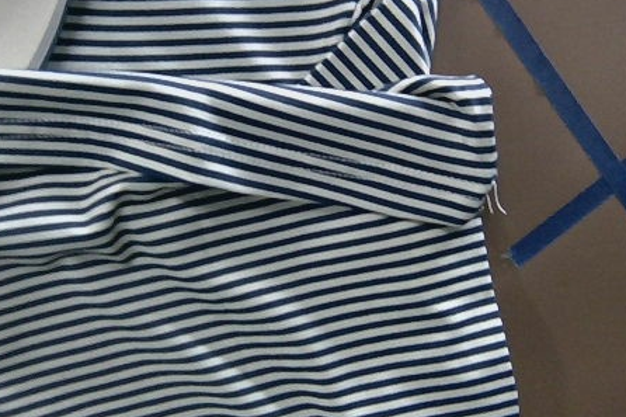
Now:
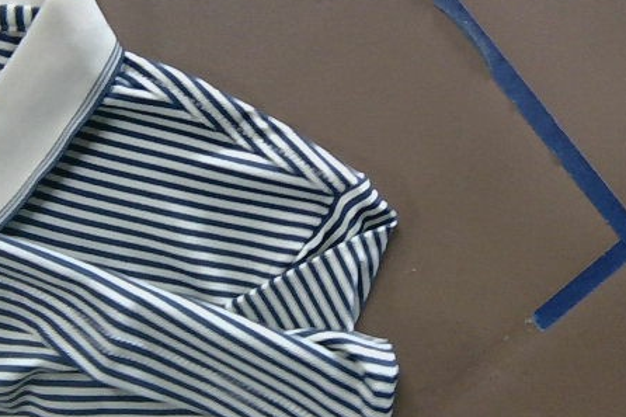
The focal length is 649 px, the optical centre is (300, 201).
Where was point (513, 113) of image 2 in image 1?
[498, 40]
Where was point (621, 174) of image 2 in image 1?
[605, 109]
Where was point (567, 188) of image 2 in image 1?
[550, 121]
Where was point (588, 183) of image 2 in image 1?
[572, 116]
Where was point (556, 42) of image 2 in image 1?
out of view
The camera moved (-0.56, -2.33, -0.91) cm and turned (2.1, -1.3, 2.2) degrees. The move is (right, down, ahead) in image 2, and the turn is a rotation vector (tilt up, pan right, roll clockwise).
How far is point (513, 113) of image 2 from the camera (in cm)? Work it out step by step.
In image 1: (498, 40)
Lens distortion: small
With the camera's turn undone = (498, 40) rotated by (-2.1, 1.3, -2.2) degrees = (507, 56)
Parallax in y = 56 - 113 = -57 px
Pixels from centre = 56 - 201 = -145 px
Depth = (focal length · move down - pixels from centre · move ahead) / parallax = (649 · (-2.33) - (-145) · (-0.91)) / (-57) = (-1512.17 - 131.95) / (-57) = -1644.12 / (-57) = 28.8 cm
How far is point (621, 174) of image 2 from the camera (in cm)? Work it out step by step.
In image 1: (605, 109)
Lens distortion: small
With the camera's turn undone = (605, 109) rotated by (-2.1, 1.3, -2.2) degrees = (618, 120)
Parallax in y = 120 - 174 = -54 px
Pixels from centre = 120 - 201 = -81 px
Depth = (focal length · move down - pixels from centre · move ahead) / parallax = (649 · (-2.33) - (-81) · (-0.91)) / (-54) = (-1512.17 - 73.71) / (-54) = -1585.88 / (-54) = 29.4 cm
